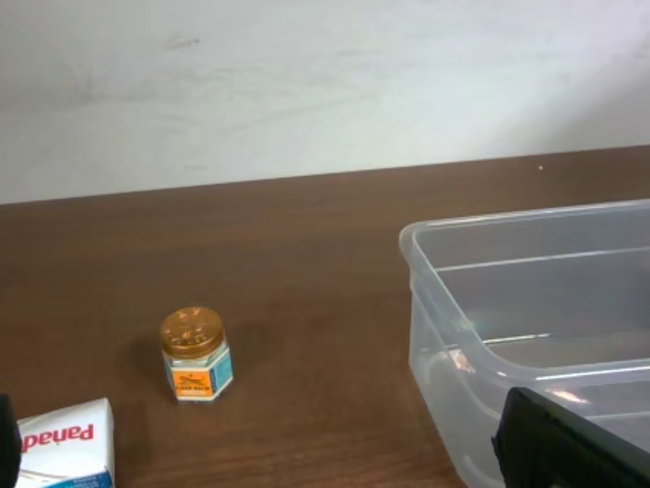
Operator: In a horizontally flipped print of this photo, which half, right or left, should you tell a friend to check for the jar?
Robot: right
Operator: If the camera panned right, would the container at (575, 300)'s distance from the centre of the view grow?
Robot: no
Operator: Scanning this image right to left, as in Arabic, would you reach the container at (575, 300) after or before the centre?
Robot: before
